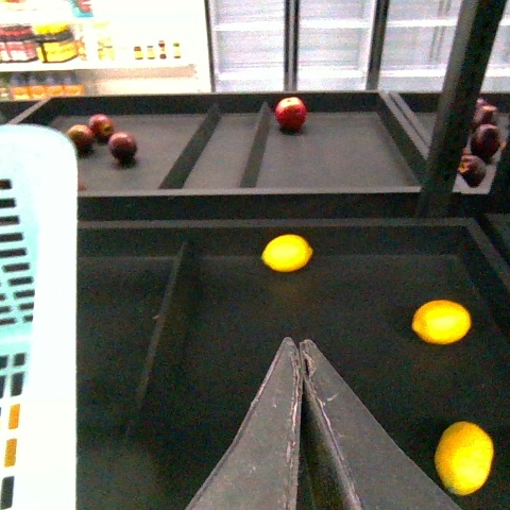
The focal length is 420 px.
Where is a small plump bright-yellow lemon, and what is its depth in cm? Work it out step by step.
Pixel: (440, 321)
Edges: (412, 321), (471, 321)
Size in the image = 471 − 412 = 59 px
Real size ≈ 8.4 cm
Depth = focal length × real size ÷ size in the image = 420 × 8.4 ÷ 59 = 59.8 cm
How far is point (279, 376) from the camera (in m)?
0.083
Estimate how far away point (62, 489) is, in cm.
15.5
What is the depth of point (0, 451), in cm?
29.5
